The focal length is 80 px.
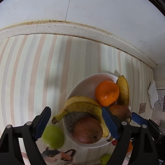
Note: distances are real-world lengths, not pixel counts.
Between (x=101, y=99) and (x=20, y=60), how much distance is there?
227mm

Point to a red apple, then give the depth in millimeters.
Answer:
[87, 132], 123 millimeters

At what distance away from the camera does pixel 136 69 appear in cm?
27.4

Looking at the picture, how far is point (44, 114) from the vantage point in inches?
3.28

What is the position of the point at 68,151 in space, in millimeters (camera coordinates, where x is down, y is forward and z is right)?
(209, 164, -36)

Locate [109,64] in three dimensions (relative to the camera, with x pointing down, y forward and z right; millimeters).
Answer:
(-57, 228, 83)

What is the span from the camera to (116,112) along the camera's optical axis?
131 millimetres

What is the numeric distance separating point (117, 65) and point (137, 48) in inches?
5.33

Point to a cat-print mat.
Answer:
(56,156)

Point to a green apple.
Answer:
(53, 137)

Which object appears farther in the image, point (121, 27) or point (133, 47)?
point (133, 47)

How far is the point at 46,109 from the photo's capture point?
0.306 ft

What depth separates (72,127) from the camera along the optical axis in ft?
0.529

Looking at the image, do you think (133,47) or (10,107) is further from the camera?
(133,47)

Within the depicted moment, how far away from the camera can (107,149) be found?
202mm

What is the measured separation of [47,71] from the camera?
0.175 meters

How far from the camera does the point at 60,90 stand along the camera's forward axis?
0.590 feet

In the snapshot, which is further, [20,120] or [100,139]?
[100,139]

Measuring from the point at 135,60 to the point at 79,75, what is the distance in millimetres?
268

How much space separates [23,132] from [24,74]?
161 millimetres
